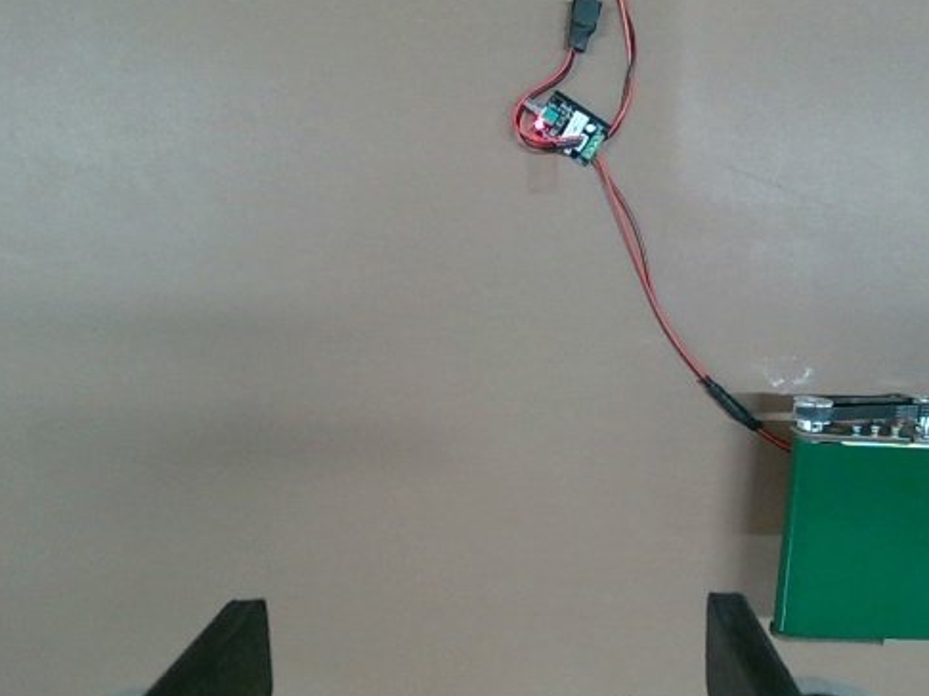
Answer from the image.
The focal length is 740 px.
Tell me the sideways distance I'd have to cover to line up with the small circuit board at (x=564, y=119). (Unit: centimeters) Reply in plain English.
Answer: It comes to 2.8 centimetres right.
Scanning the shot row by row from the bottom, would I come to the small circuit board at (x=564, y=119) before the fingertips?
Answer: No.
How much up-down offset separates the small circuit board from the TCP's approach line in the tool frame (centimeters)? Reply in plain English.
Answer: 18.4 centimetres up in the wrist view.
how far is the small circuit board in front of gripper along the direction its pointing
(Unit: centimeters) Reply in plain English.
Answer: Something like 39.3 centimetres.
